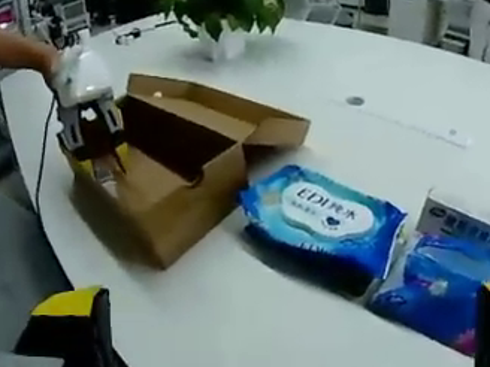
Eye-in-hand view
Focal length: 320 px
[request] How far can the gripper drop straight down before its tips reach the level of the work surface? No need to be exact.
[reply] ~18 centimetres
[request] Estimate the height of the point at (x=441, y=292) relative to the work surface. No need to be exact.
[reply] ~5 centimetres
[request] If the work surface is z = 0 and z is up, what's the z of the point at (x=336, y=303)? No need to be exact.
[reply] ~0 centimetres
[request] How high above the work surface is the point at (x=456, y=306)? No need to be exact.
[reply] ~5 centimetres
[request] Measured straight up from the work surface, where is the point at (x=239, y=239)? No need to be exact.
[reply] ~0 centimetres
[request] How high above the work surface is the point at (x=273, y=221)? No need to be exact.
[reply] ~4 centimetres
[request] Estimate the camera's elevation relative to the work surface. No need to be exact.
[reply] ~30 centimetres
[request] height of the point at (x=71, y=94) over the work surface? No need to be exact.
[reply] ~17 centimetres
